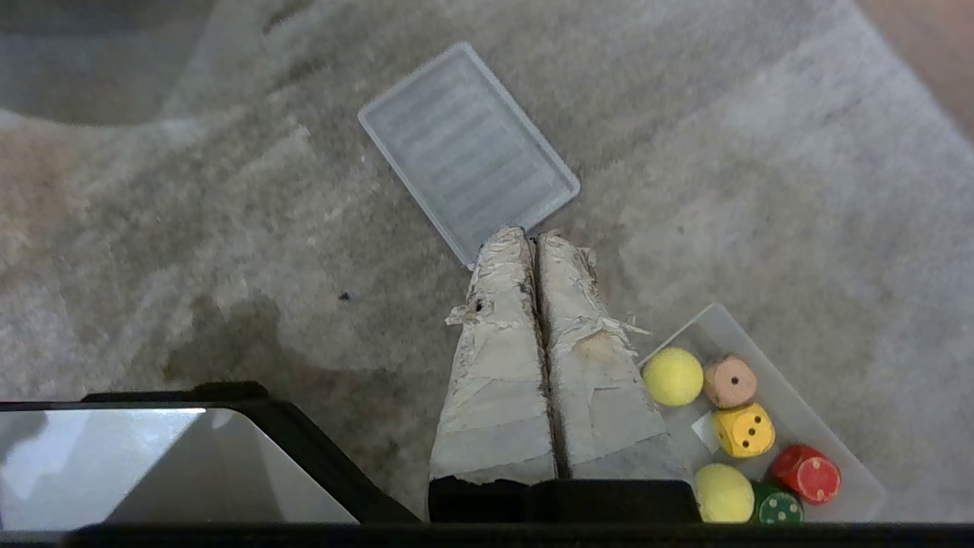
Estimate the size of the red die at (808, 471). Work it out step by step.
Physical size: about 5.0 cm
Edge pixels: (795, 491), (822, 453)
Size in the image = sqrt((822 - 795)^2 + (491 - 453)^2) = 47 px
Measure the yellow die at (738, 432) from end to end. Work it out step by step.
Physical size: about 5.6 cm
Edge pixels: (718, 437), (772, 425)
Size in the image = sqrt((772 - 718)^2 + (437 - 425)^2) = 55 px
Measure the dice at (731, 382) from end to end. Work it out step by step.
Physical size: about 5.4 cm
Edge pixels: (708, 396), (752, 371)
Size in the image = sqrt((752 - 708)^2 + (396 - 371)^2) = 51 px
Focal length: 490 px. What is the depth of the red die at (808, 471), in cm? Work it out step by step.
Distance from the camera = focal length * physical size / size in the image = 490 * 5.0 / 47 = 52.1 cm
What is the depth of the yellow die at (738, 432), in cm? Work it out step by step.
Distance from the camera = focal length * physical size / size in the image = 490 * 5.6 / 55 = 49.9 cm
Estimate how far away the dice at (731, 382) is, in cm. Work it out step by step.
Distance from the camera = focal length * physical size / size in the image = 490 * 5.4 / 51 = 51.9 cm
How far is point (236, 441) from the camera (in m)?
0.366
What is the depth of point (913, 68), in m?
0.634
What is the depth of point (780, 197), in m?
0.614
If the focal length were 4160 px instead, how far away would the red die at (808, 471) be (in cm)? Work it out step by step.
Distance from the camera = focal length * physical size / size in the image = 4160 * 5.0 / 47 = 442.6 cm
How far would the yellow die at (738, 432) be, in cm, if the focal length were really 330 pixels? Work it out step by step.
Distance from the camera = focal length * physical size / size in the image = 330 * 5.6 / 55 = 33.6 cm
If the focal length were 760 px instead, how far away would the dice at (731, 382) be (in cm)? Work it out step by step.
Distance from the camera = focal length * physical size / size in the image = 760 * 5.4 / 51 = 80.5 cm
